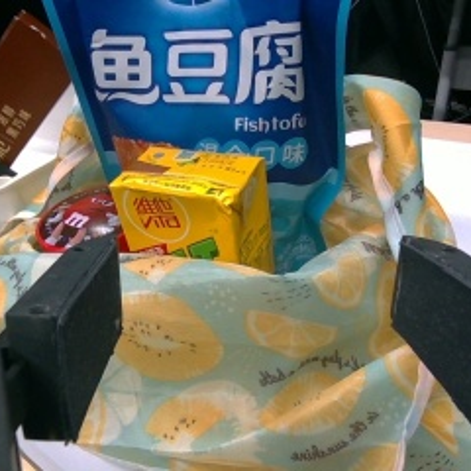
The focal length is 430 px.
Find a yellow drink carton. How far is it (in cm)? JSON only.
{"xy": [197, 207], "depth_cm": 18.0}
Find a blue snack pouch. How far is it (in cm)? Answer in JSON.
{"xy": [216, 89], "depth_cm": 21.0}
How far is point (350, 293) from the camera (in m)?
0.15
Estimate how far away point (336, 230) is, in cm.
23.6
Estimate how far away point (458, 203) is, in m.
0.33
